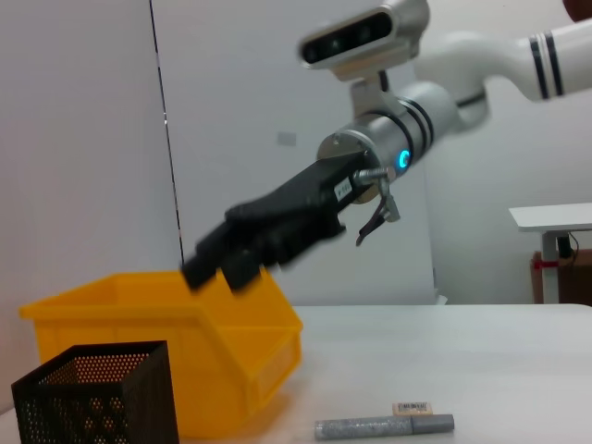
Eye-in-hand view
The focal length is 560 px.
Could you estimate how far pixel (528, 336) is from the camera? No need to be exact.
From the lens, pixel (528, 336) is about 63 cm away.

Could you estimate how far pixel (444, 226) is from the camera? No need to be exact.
From the lens, pixel (444, 226) is about 240 cm away.

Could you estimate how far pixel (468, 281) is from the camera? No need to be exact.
From the lens, pixel (468, 281) is about 241 cm away.

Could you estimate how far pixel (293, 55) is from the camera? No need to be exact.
From the lens, pixel (293, 55) is about 82 cm away.

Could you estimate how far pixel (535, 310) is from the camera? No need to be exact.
From the lens, pixel (535, 310) is about 71 cm away.

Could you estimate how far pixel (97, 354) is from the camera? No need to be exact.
From the lens, pixel (97, 354) is about 39 cm away.

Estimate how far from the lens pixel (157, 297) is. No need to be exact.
In camera coordinates, pixel (157, 297) has a depth of 59 cm.

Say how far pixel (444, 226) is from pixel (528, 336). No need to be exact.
Pixel (444, 226) and pixel (528, 336) are 182 cm apart.

